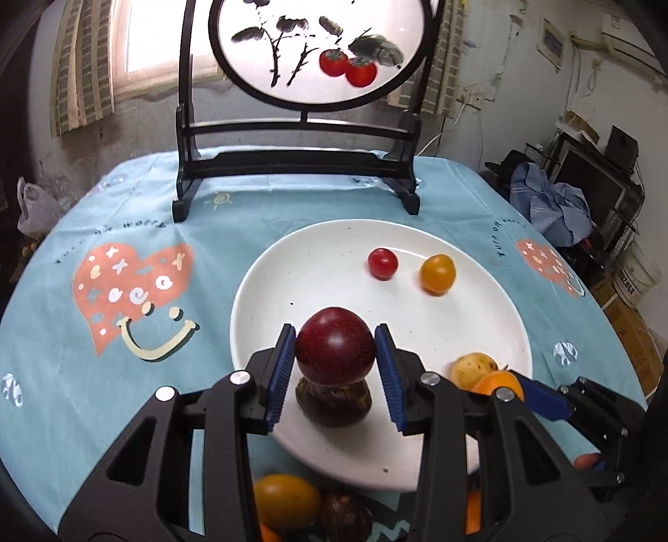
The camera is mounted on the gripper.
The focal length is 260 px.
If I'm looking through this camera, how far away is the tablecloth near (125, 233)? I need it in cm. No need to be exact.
24 cm.

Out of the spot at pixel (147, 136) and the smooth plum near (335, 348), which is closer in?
The smooth plum near (335, 348).

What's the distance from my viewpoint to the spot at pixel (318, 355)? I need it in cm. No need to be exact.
11 cm.

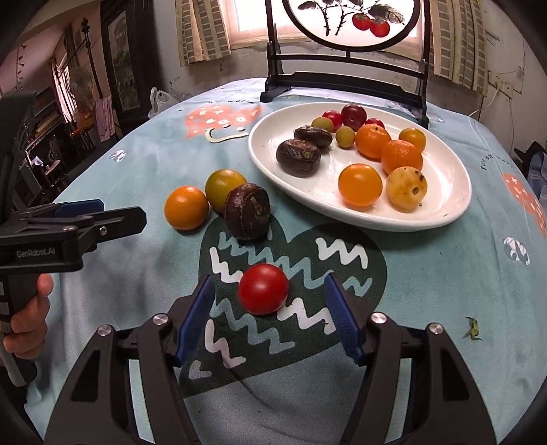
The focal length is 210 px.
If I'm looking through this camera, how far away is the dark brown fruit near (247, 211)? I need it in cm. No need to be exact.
14 cm.

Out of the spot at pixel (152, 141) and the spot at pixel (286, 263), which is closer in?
The spot at pixel (286, 263).

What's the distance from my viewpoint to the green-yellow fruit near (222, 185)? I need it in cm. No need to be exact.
17 cm.

